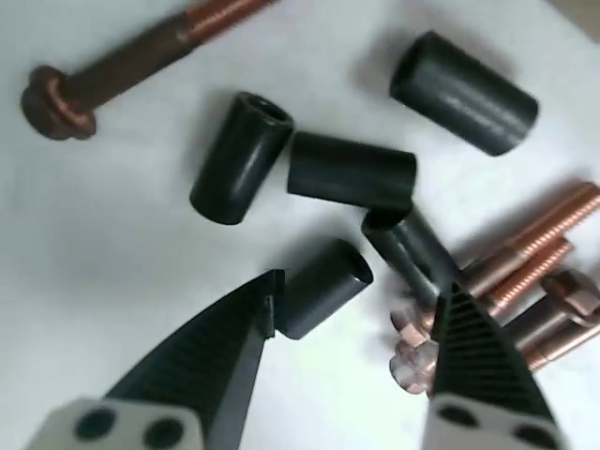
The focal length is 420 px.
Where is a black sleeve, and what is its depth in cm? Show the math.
Location: (323, 286)
Endpoints: (275, 318), (359, 253)
Apparent span = sqrt((359 - 275)**2 + (318 - 253)**2) = 106 px
True span ~ 3.4 cm
Depth = focal length * true span / apparent span = 420 * 3.4 / 106 = 13.5 cm
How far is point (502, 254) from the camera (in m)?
0.133
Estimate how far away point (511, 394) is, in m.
0.083
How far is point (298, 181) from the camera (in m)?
0.109
